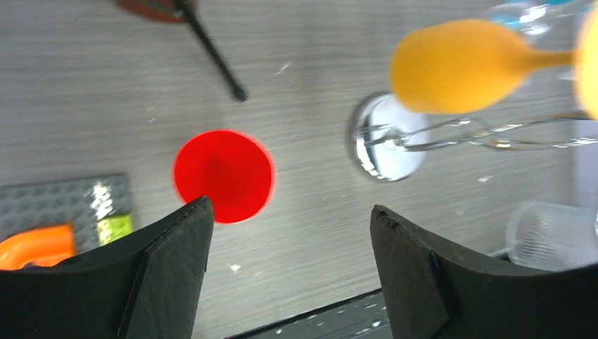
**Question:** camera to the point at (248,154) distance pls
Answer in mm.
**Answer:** 281 millimeters

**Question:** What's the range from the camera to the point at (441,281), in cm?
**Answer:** 7.6 centimeters

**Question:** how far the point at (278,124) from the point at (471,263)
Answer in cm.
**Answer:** 38.7 centimeters

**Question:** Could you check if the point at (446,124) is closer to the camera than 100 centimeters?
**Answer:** Yes

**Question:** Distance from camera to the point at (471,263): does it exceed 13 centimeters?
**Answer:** No

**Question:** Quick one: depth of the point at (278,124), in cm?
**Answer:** 44.4 centimeters

